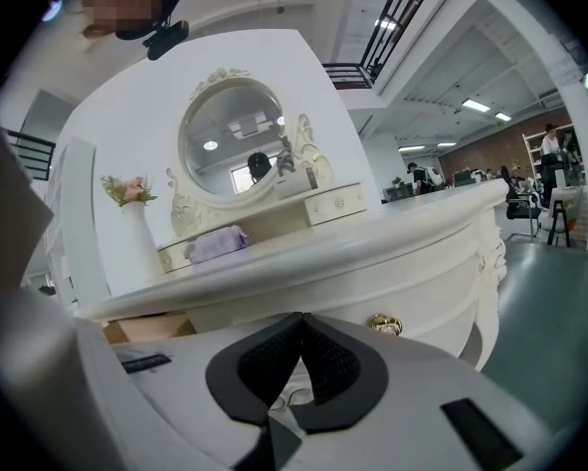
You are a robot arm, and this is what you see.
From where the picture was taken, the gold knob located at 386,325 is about 103 mm away.
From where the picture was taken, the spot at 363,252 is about 101 mm away.
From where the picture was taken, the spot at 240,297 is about 121 mm away.
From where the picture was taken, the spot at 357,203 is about 387 mm away.
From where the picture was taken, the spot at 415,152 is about 3510 mm away.
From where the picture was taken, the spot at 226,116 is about 518 mm away.
